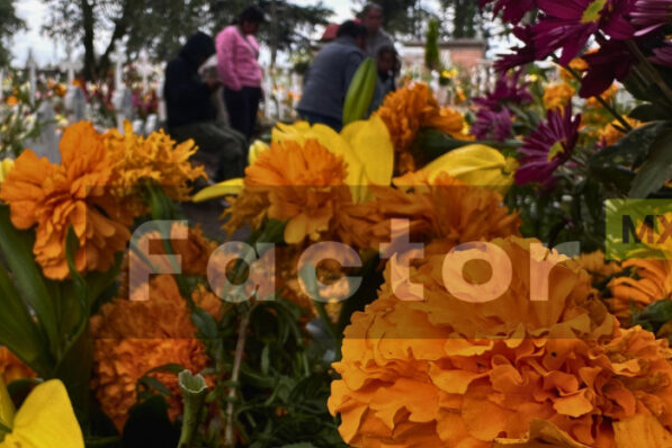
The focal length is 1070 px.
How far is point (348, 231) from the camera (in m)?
0.529
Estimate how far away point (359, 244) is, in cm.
52.8
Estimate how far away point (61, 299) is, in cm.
58.7
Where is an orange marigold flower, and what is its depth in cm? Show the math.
Position in the image: (435, 215)
Endpoints: (354, 215), (519, 216)
Apparent size = √((519 − 354)² + (216 − 215)²) = 165 px
Actual size ≈ 7.9 cm
Depth = focal length × actual size ÷ apparent size = 1070 × 7.9 ÷ 165 = 51.2 cm
